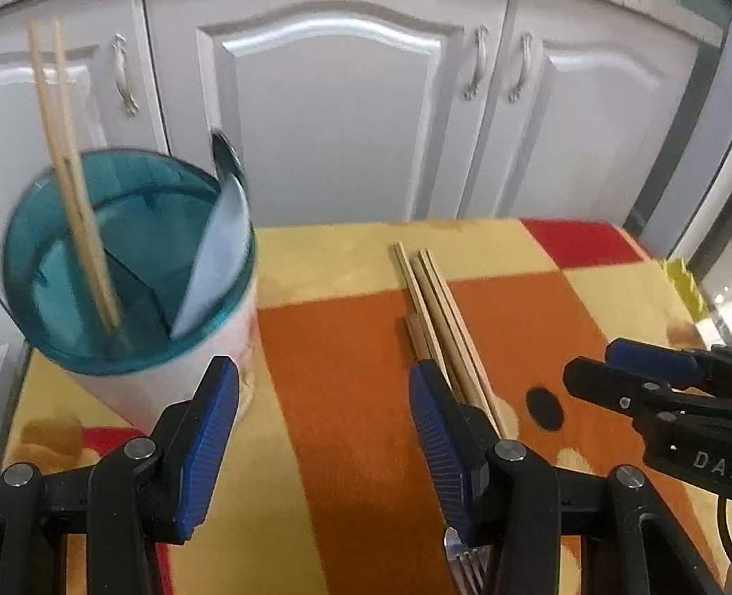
Input: Checking: how far is the fork at (466,564) from my camera right now (inches)?
Output: 7.9 inches
Input: Let me know whether the white spoon at (214,260) is farther from the camera than 9 inches. (yes/no)
Output: No
Input: Say the depth of the white floral utensil cup at (163,371). In inches, please.
Output: 5.9 inches
Input: Camera-to-spot at pixel (40,372) range (inches)?
Output: 9.5 inches
Input: I need to know: is the spot at pixel (556,513) over 1 inch from the camera? (yes/no)
Output: Yes
Input: Determine the distance from the fork at (466,564) to the white floral utensil cup at (163,371). In inches, please.
Output: 7.5 inches
Input: Of the spot at pixel (343,315) and the spot at pixel (641,171), which lies nearer to the camera?
Output: The spot at pixel (343,315)
Input: From where the camera is, is the spot at pixel (149,280) the more distant one compared to the spot at pixel (381,452)? (yes/no)
Output: No
